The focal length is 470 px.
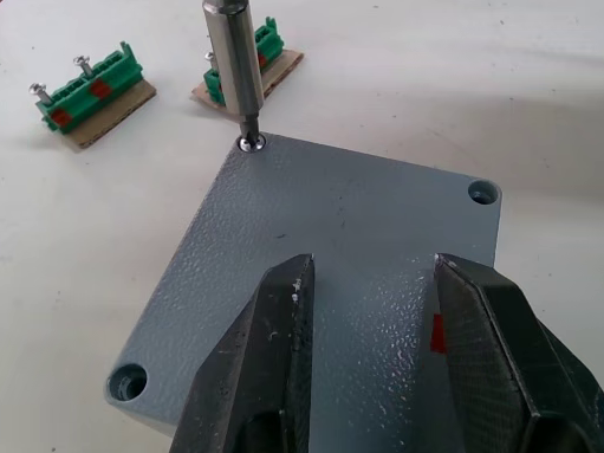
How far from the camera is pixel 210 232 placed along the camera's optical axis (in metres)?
0.115

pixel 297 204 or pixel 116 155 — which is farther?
pixel 116 155

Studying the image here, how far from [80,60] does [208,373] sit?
18.4cm

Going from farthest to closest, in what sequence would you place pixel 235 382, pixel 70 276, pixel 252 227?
pixel 70 276
pixel 252 227
pixel 235 382

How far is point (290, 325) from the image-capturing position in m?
0.070

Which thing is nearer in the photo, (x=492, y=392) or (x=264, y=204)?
(x=492, y=392)

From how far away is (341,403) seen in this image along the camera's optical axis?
3.59 inches

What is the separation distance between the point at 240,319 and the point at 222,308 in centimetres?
2.9

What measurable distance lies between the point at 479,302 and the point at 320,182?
5.9 centimetres

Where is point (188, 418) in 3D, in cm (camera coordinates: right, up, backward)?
(-1.5, -2.5, -6.1)

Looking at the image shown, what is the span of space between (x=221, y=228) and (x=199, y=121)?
11.5 cm

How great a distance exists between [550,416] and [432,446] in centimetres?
3.6

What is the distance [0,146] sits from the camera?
21.8 cm

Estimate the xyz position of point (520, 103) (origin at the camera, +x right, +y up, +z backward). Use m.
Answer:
(0.104, 0.058, -0.215)

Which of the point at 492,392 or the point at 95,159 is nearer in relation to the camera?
the point at 492,392

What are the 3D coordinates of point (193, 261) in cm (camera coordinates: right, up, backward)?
(-2.5, -0.8, -11.1)

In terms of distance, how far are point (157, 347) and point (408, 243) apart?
0.195 feet

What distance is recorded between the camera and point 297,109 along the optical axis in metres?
0.218

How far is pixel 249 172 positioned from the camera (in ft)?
0.408

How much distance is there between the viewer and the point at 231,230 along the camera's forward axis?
0.116 meters

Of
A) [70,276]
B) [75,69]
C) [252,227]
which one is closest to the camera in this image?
[252,227]

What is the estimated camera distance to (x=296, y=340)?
6.8cm

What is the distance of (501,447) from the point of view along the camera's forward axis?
0.204 feet
